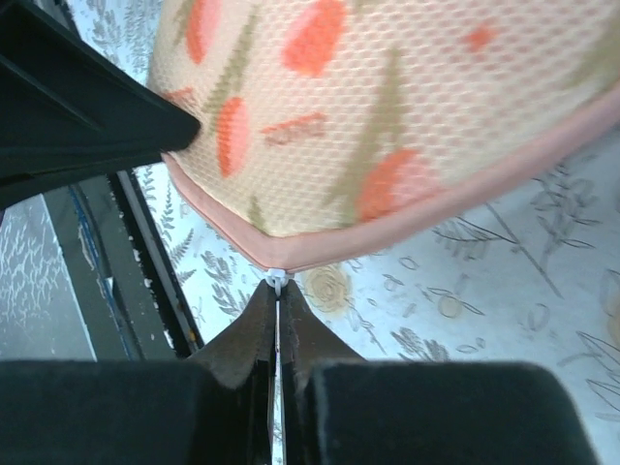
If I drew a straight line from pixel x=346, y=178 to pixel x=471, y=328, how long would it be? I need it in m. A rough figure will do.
about 0.11m

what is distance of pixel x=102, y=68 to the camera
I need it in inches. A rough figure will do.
about 6in

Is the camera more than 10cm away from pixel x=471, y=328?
yes

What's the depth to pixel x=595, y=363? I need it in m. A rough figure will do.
about 0.16m

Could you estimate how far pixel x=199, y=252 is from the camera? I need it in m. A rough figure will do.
about 0.28m

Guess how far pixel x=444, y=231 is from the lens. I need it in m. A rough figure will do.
about 0.18m

